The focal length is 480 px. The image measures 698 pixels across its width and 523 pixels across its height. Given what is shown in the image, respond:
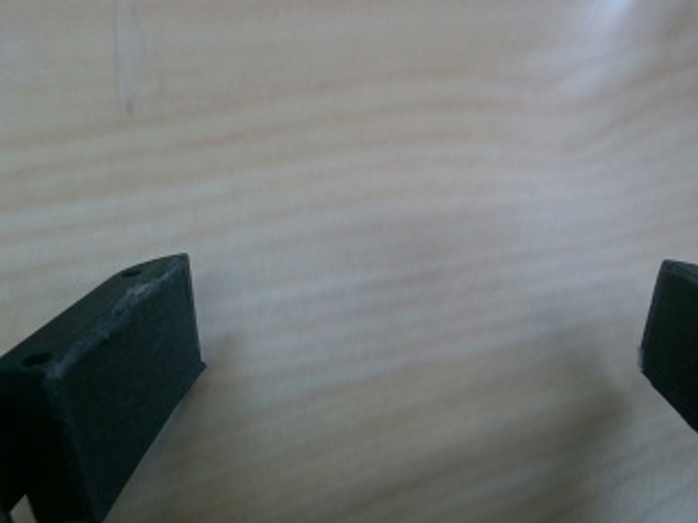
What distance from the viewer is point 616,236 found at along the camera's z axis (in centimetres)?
11.7

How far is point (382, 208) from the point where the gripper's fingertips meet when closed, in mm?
24

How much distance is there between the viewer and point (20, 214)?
0.121m

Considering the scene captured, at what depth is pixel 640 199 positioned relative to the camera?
122 millimetres

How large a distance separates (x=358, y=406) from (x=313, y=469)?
0.015 m

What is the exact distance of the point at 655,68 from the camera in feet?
0.473

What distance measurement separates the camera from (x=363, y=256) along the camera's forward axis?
0.115 m

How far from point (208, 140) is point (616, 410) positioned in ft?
0.395

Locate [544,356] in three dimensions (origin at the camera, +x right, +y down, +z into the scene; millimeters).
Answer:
(44, 21, 104)

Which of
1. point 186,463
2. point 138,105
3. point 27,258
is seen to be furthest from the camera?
point 138,105

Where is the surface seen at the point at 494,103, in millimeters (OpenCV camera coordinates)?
(43, -47, 137)

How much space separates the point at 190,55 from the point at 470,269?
0.345ft

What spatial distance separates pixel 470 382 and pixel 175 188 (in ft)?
0.286

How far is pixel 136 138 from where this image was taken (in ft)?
0.433

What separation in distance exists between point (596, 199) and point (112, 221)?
0.409ft

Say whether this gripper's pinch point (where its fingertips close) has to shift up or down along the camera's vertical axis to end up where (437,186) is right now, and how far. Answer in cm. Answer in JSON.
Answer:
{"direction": "up", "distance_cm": 2.7}

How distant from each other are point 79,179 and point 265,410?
0.078 m

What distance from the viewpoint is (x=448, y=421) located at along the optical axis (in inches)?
3.84

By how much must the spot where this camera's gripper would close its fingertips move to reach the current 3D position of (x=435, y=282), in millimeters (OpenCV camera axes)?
(5, -3, -1)

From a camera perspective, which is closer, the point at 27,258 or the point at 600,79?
the point at 27,258

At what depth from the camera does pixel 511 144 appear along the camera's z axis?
130mm

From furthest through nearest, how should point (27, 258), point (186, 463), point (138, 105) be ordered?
1. point (138, 105)
2. point (27, 258)
3. point (186, 463)

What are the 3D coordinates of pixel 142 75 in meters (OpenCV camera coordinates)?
(-0.060, -0.055, 0.142)

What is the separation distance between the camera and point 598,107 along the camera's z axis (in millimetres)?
137

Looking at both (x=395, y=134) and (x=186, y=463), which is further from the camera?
(x=395, y=134)

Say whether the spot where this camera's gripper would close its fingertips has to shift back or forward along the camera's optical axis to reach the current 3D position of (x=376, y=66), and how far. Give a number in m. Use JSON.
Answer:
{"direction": "forward", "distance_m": 0.031}

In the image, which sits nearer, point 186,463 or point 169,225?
point 186,463
